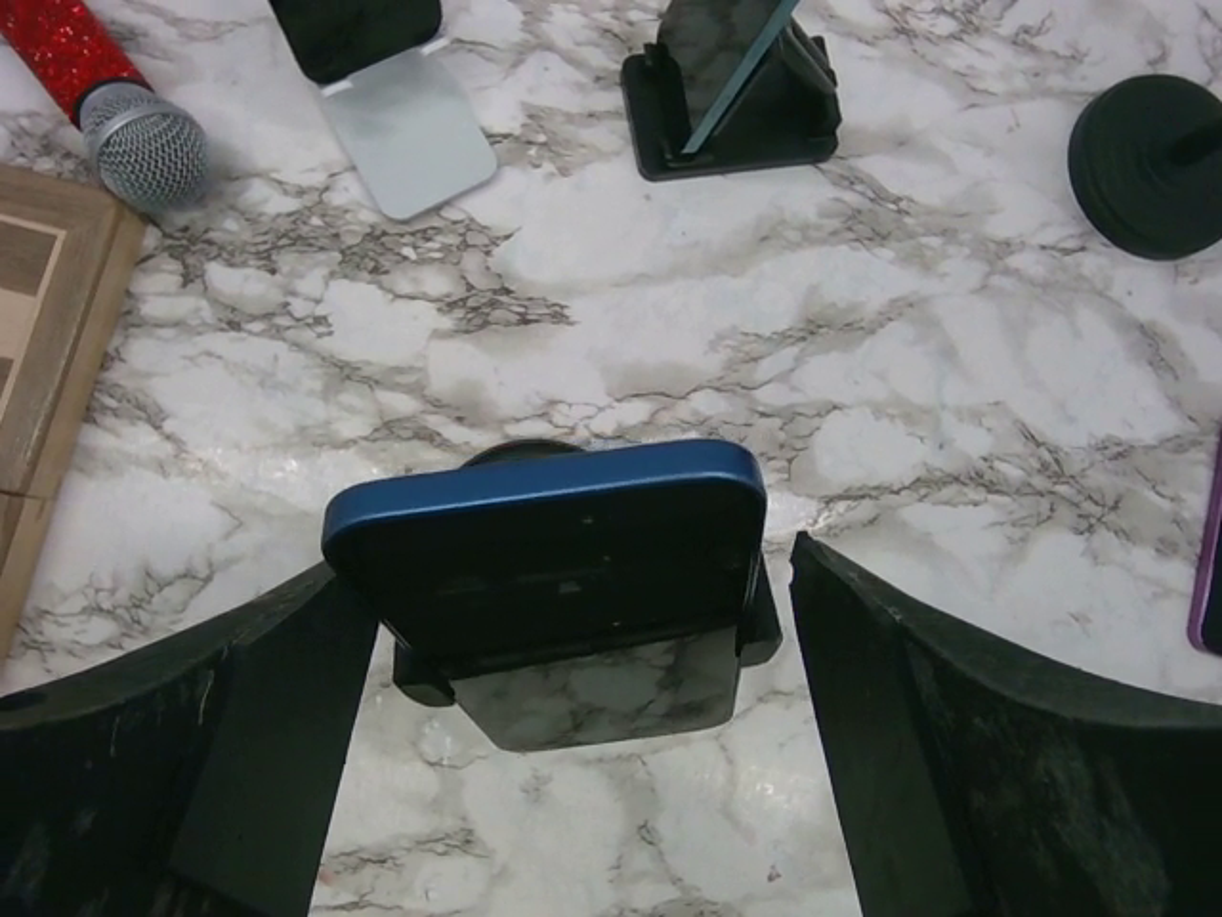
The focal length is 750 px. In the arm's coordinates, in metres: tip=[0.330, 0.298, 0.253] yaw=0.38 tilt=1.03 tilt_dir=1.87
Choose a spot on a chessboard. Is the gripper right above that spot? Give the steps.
Chessboard: pixel (39, 325)
Spot straight below the gripper: (585, 561)
Gap right in the picture ≈ -0.231 m
Gap up in the picture ≈ 0.113 m
Picture right, in the arm's axes = (cos(yaw), sin(yaw)) = (cos(0.38), sin(0.38)) = (0.929, 0.371)
Picture up, in the arm's axes = (-sin(yaw), cos(yaw)) = (-0.371, 0.929)
Move = gap right * picture right + gap up * picture up = -0.231 * (0.929, 0.371) + 0.113 * (-0.371, 0.929) = (-0.257, 0.019) m
Target = tip + move = (0.330, 0.298) + (-0.257, 0.019) = (0.073, 0.317) m
Distance to move = sqrt((-0.257)^2 + 0.019^2) = 0.258 m
Lined up (within 0.02 m)? 0.258 >= 0.02, so no
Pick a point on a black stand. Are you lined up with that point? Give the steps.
Black stand: pixel (779, 119)
Spot straight below the gripper: (585, 561)
Gap right in the picture ≈ 0.127 m
Gap up in the picture ≈ 0.245 m
Picture right, in the arm's axes = (cos(yaw), sin(yaw)) = (cos(0.38), sin(0.38)) = (0.929, 0.371)
Picture up, in the arm's axes = (-sin(yaw), cos(yaw)) = (-0.371, 0.929)
Move = gap right * picture right + gap up * picture up = 0.127 * (0.929, 0.371) + 0.245 * (-0.371, 0.929) = (0.027, 0.275) m
Target = tip + move = (0.330, 0.298) + (0.027, 0.275) = (0.357, 0.573) m
Distance to move = sqrt(0.027^2 + 0.275^2) = 0.276 m
Lined up (within 0.02 m)? 0.276 >= 0.02, so no
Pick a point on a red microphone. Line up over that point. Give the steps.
Red microphone: pixel (115, 98)
Spot straight below the gripper: (585, 561)
Gap right in the picture ≈ -0.194 m
Gap up in the picture ≈ 0.211 m
Picture right, in the arm's axes = (cos(yaw), sin(yaw)) = (cos(0.38), sin(0.38)) = (0.929, 0.371)
Picture up, in the arm's axes = (-sin(yaw), cos(yaw)) = (-0.371, 0.929)
Move = gap right * picture right + gap up * picture up = -0.194 * (0.929, 0.371) + 0.211 * (-0.371, 0.929) = (-0.259, 0.124) m
Target = tip + move = (0.330, 0.298) + (-0.259, 0.124) = (0.071, 0.422) m
Distance to move = sqrt((-0.259)^2 + 0.124^2) = 0.287 m
Already lined up (within 0.02 m)? 0.287 >= 0.02, so no
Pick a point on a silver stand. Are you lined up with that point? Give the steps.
Silver stand: pixel (403, 134)
Spot straight below the gripper: (585, 561)
Gap right in the picture ≈ -0.075 m
Gap up in the picture ≈ 0.225 m
Picture right, in the arm's axes = (cos(yaw), sin(yaw)) = (cos(0.38), sin(0.38)) = (0.929, 0.371)
Picture up, in the arm's axes = (-sin(yaw), cos(yaw)) = (-0.371, 0.929)
Move = gap right * picture right + gap up * picture up = -0.075 * (0.929, 0.371) + 0.225 * (-0.371, 0.929) = (-0.153, 0.181) m
Target = tip + move = (0.330, 0.298) + (-0.153, 0.181) = (0.177, 0.479) m
Distance to move = sqrt((-0.153)^2 + 0.181^2) = 0.237 m
Lined up (within 0.02 m)? 0.237 >= 0.02, so no
